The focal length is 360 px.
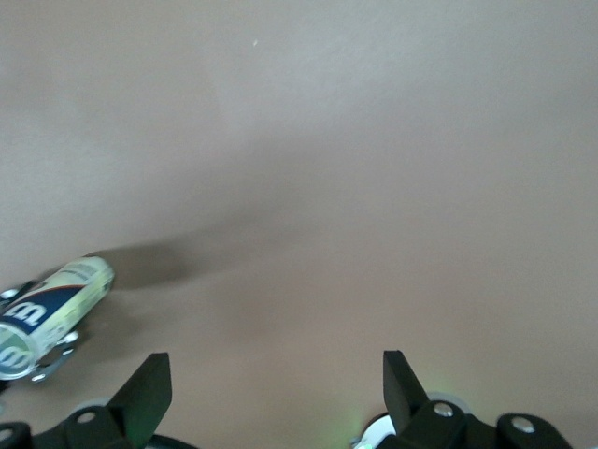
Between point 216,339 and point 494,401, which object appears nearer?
point 216,339

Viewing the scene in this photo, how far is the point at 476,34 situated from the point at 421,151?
0.174 m

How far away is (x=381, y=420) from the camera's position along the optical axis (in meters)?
0.709

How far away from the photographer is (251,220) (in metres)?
0.585

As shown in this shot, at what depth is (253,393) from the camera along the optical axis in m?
0.694

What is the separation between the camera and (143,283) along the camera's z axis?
0.617 m

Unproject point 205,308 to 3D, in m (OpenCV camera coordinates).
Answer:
(-0.168, 0.144, 0.633)

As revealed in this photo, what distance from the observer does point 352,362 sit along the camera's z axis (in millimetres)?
675

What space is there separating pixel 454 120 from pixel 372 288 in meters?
0.301

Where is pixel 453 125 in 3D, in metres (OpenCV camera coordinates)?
(0.231, -0.152, 0.544)

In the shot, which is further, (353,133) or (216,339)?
(216,339)

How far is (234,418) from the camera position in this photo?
713 millimetres

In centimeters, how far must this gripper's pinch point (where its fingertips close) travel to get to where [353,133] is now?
44.0

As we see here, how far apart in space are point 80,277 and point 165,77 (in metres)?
0.317

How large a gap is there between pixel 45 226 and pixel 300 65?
479 millimetres

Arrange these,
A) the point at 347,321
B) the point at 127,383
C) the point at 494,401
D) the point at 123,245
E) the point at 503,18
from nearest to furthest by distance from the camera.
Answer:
the point at 127,383
the point at 503,18
the point at 123,245
the point at 347,321
the point at 494,401

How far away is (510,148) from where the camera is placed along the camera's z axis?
0.556m

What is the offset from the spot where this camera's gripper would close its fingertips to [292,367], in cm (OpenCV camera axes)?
(-0.5, 20.5, 51.2)

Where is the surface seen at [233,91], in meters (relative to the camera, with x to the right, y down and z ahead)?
(-0.099, -0.195, 0.523)

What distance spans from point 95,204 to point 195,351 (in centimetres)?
30.9

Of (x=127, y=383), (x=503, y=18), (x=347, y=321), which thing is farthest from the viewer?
(x=347, y=321)

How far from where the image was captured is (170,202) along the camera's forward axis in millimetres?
574

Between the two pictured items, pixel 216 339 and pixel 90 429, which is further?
pixel 216 339

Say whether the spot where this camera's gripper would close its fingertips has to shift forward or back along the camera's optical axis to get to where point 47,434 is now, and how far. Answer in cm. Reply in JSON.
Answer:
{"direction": "back", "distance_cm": 5.9}

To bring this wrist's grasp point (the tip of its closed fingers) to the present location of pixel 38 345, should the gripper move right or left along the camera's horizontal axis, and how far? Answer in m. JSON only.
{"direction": "left", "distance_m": 0.296}

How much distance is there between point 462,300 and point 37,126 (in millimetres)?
741

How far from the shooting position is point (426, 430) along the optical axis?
95 mm
